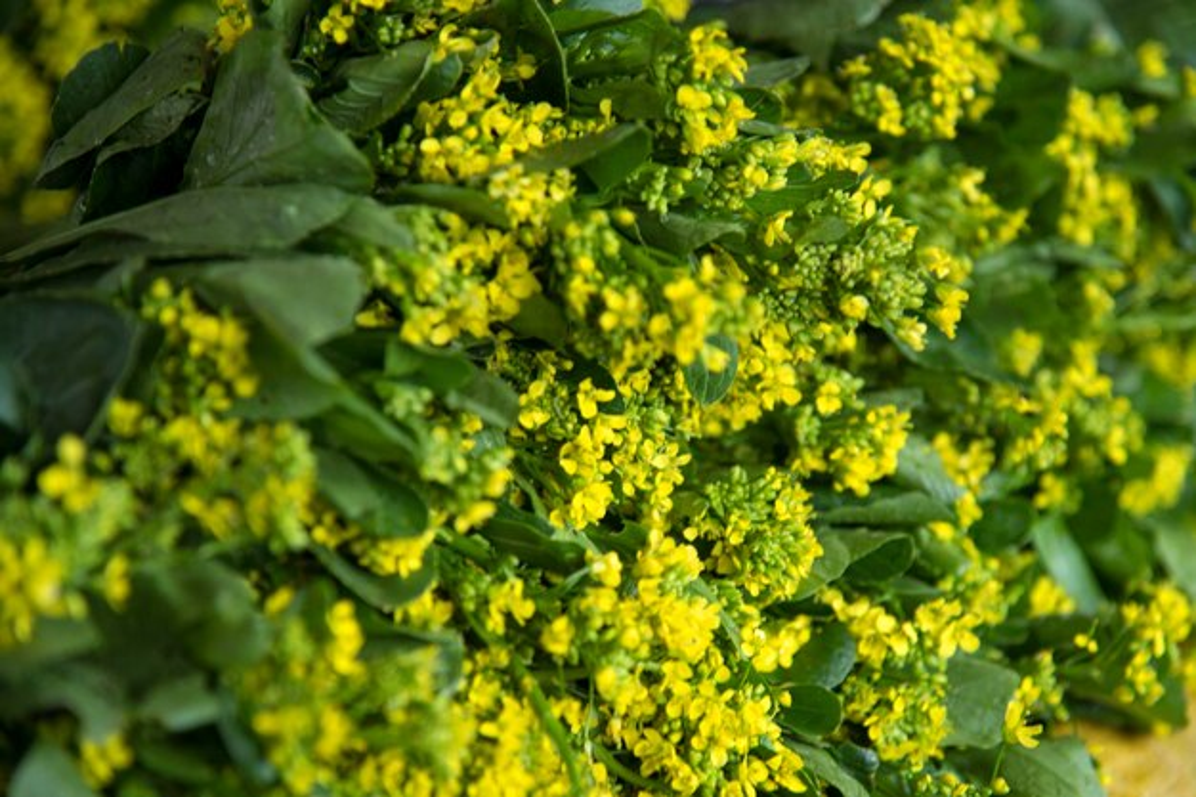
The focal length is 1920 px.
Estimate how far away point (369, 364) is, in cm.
67.1
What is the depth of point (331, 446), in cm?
65.9
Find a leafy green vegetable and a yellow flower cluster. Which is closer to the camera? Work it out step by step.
Leafy green vegetable: pixel (270, 129), depth ≈ 69.0 cm
Yellow flower cluster: pixel (1088, 180), depth ≈ 94.5 cm
Depths: 69.0 < 94.5
Closer to the camera: leafy green vegetable
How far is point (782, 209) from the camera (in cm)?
75.0
